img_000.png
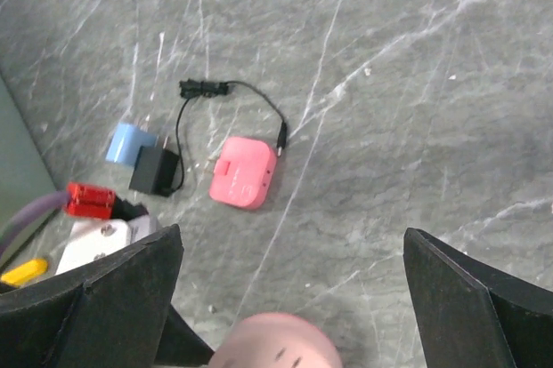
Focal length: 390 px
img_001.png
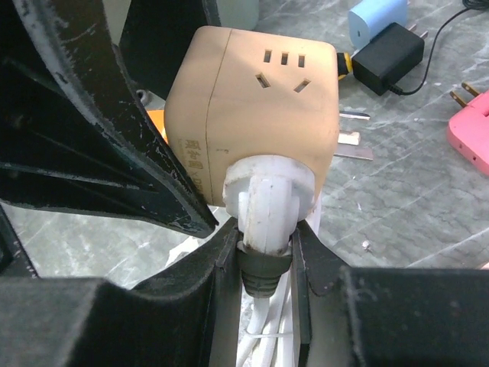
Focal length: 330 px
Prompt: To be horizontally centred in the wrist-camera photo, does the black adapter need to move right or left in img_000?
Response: right

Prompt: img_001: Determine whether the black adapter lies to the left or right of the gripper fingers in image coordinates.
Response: right

